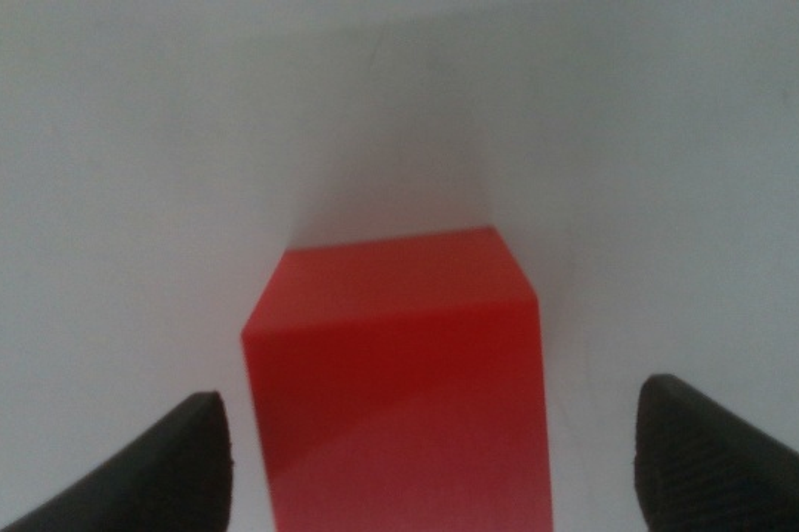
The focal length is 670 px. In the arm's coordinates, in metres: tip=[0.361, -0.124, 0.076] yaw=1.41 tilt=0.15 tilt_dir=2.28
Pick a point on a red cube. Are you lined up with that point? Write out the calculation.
Red cube: at (394, 376)
Where the gripper would land: (439, 440)
Offset right in the image ~ -0.007 m
Offset up in the image ~ 0.014 m
Image right, in the arm's axes = (cos(yaw), sin(yaw)) = (cos(1.41), sin(1.41)) = (0.160, 0.987)
Image up, in the arm's axes = (-sin(yaw), cos(yaw)) = (-0.987, 0.160)
Move = offset right * image right + offset up * image up = -0.007 * (0.160, 0.987) + 0.014 * (-0.987, 0.160) = (-0.015, -0.005) m
New position = tip + move = (0.361, -0.124) + (-0.015, -0.005) = (0.346, -0.129) m
Distance to move = sqrt((-0.015)**2 + (-0.005)**2) = 0.016 m
Lined up (within 0.02 m)? 0.016 < 0.02, so yes
